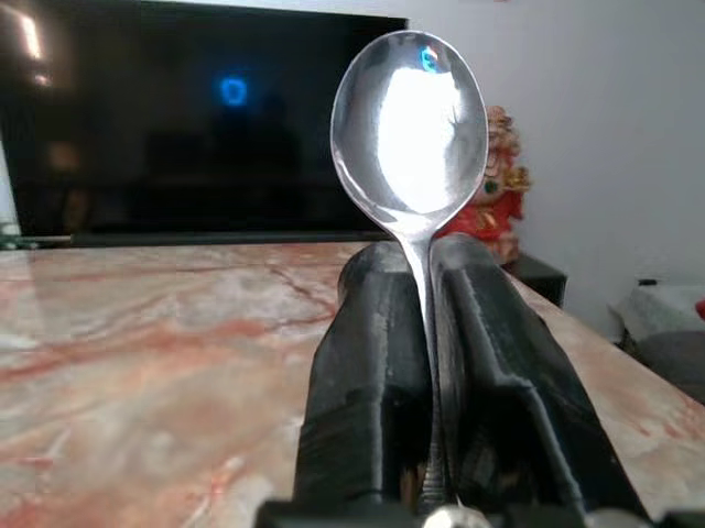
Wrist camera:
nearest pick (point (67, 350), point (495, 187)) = point (67, 350)
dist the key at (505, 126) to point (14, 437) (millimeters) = key not visible
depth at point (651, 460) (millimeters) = 321
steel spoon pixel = (411, 131)
